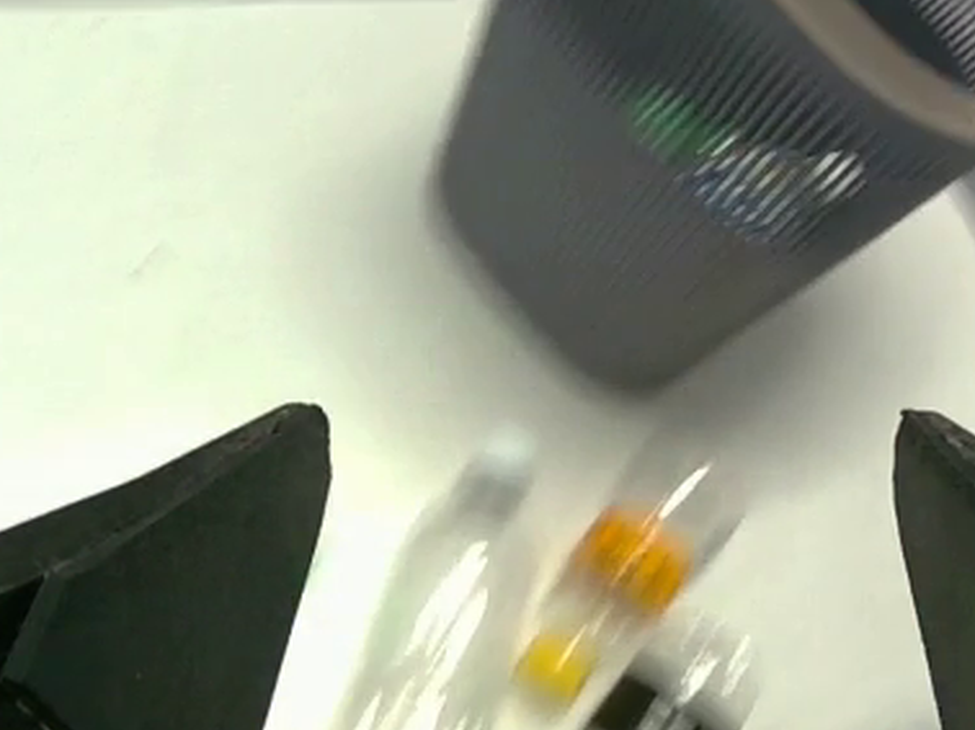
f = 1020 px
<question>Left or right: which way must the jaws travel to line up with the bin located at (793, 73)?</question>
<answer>Right, no doubt.</answer>
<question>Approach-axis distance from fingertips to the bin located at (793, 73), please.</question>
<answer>Looks like 8.5 in.</answer>
